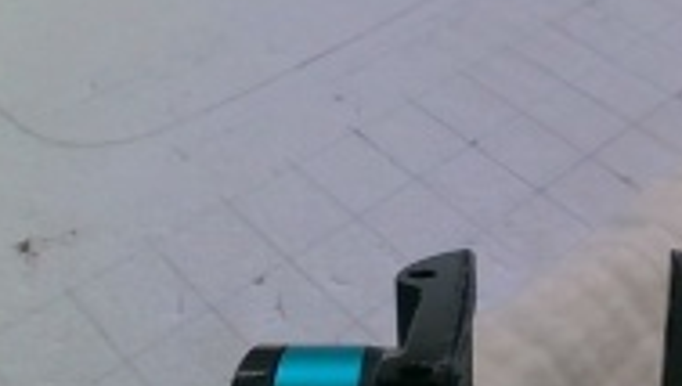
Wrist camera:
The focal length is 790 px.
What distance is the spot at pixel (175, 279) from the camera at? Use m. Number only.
0.178

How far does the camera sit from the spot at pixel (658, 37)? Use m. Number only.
0.238

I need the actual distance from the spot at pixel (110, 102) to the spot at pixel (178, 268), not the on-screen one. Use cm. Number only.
6.4

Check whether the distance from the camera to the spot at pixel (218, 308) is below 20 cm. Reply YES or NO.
YES.

